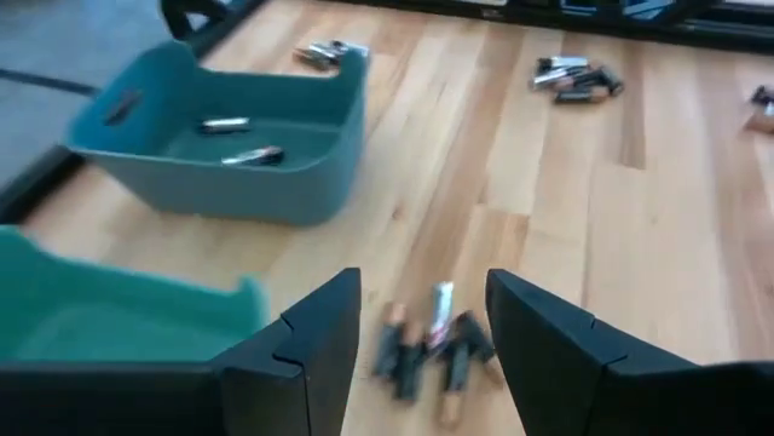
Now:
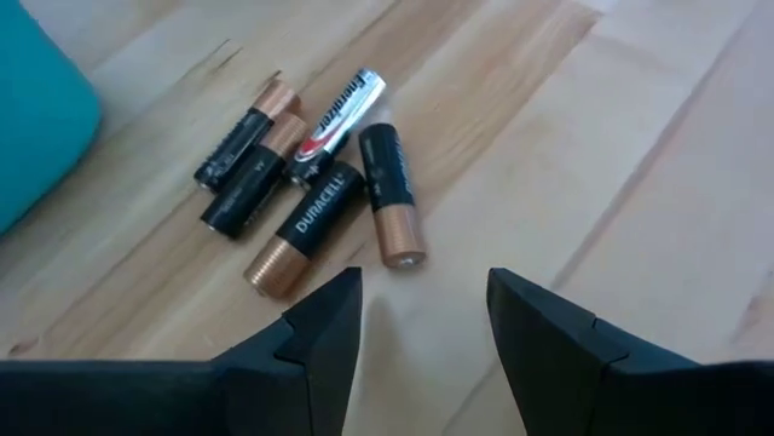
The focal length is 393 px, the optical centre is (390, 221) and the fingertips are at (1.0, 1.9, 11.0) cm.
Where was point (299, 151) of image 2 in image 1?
[427, 343]
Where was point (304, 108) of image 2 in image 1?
[412, 313]
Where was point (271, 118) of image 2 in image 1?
[398, 326]
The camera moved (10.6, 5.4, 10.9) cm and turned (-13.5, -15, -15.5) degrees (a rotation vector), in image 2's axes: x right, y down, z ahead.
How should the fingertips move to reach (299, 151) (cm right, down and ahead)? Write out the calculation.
In image 1: (427, 343)
Lens distortion: small
With the camera's turn undone = (427, 343) rotated by (13.5, 15, 15.5) degrees = (508, 270)
Disparity in x = 508 − 299 = 209 px
Pixels from centre = 508 − 390 = 118 px
Depth = (focal length × move right − pixels from centre × move ahead) ÷ disparity = (393 × 10.6 − 118 × 10.9) ÷ 209 = (4165.8 − 1286.2) ÷ 209 = 2879.6 ÷ 209 = 13.8 cm
Right of the camera = (x − centre x) × depth ÷ focal length = (299 − 390) × 13.8 ÷ 393 = -3.2 cm
Down from the camera = (y − centre y) × depth ÷ focal length = (151 − 221) × 13.8 ÷ 393 = -2.5 cm
From the fingertips = (right, down, depth) − fingertips = (-3.2, -2.5, 13.8) − (1.0, 1.9, 11.0) = (-4.2, -4.4, 2.8) cm
Between the fingers? no
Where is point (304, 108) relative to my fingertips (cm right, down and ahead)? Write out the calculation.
In image 1: (412, 313)
Lens distortion: small
With the camera's turn undone = (412, 313) rotated by (13.5, 15, 15.5) degrees = (502, 238)
Disparity in x = 502 − 304 = 198 px
Pixels from centre = 502 − 390 = 112 px
Depth = (focal length × move right − pixels from centre × move ahead) ÷ disparity = (393 × 10.6 − 112 × 10.9) ÷ 198 = (4165.8 − 1220.8) ÷ 198 = 2945 ÷ 198 = 14.9 cm
Right of the camera = (x − centre x) × depth ÷ focal length = (304 − 390) × 14.9 ÷ 393 = -3.3 cm
Down from the camera = (y − centre y) × depth ÷ focal length = (108 − 221) × 14.9 ÷ 393 = -4.3 cm
From the fingertips = (right, down, depth) − fingertips = (-3.3, -4.3, 14.9) − (1.0, 1.9, 11.0) = (-4.3, -6.2, 3.9) cm
Between the fingers? no
